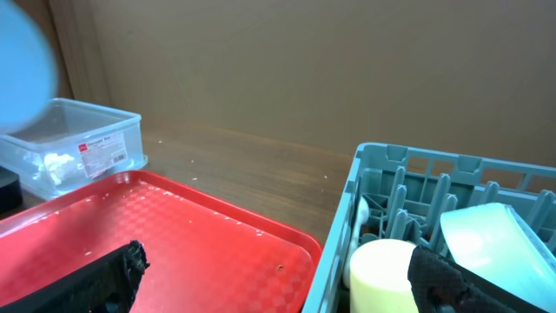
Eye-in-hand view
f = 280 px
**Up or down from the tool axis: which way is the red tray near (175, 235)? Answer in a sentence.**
To aim directly at the red tray near (175, 235), the end effector must shift, in its own frame, down.

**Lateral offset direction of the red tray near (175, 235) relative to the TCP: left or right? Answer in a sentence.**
The answer is left.

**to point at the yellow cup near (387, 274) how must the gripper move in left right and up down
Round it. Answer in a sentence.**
The move is 3 inches right and 3 inches down.

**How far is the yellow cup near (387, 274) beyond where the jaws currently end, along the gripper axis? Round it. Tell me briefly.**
3 inches ahead.

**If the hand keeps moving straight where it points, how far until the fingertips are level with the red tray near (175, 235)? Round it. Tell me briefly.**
The red tray near (175, 235): 9 inches.

